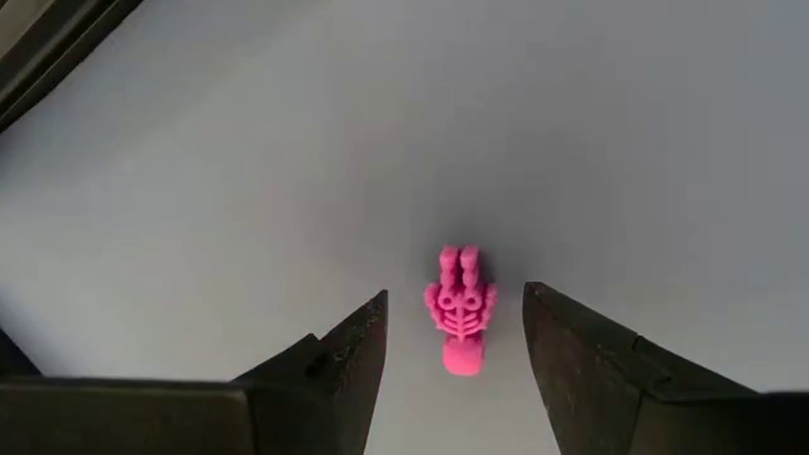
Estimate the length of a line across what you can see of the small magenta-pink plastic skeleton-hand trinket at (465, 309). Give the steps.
True span: about 2.0 cm
Edges: (425, 301), (492, 315)
Span in the image = sqrt((492 - 425)^2 + (315 - 301)^2) = 68 px
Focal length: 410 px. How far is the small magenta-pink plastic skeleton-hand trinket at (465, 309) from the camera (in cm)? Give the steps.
Depth = focal length * true span / span in the image = 410 * 2.0 / 68 = 12.1 cm
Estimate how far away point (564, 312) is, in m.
0.084
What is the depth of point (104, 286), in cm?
15.2
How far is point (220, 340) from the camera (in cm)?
14.8
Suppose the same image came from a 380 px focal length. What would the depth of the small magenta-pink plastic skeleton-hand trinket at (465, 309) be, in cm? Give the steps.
Depth = focal length * true span / span in the image = 380 * 2.0 / 68 = 11.2 cm
